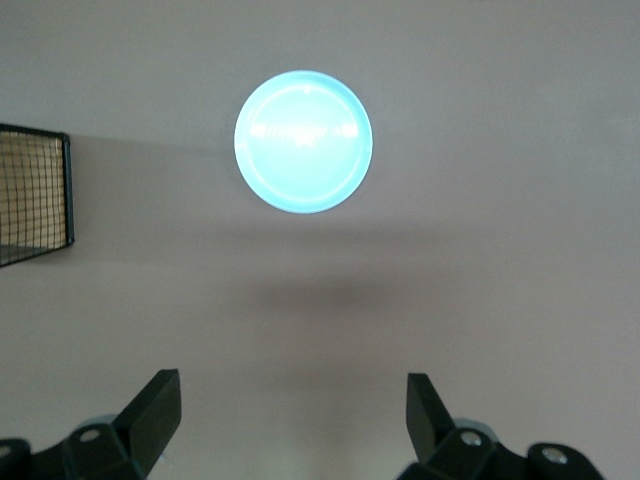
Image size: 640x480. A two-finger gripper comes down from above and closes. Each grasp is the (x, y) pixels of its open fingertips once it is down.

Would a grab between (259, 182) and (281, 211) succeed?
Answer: No

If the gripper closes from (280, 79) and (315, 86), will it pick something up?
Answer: No

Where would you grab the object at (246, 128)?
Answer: [[295, 64], [299, 101]]

